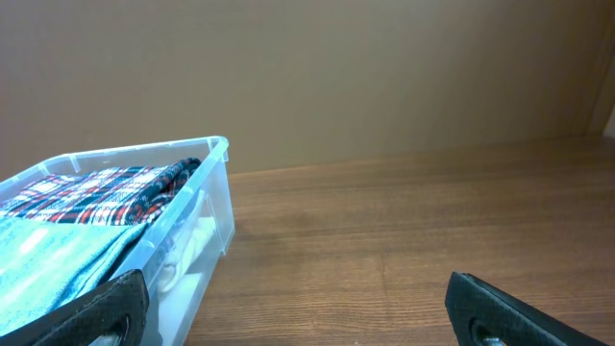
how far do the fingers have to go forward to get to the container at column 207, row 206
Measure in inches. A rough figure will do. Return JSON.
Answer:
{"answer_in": 9}
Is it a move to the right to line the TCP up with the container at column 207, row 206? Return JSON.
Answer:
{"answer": false}
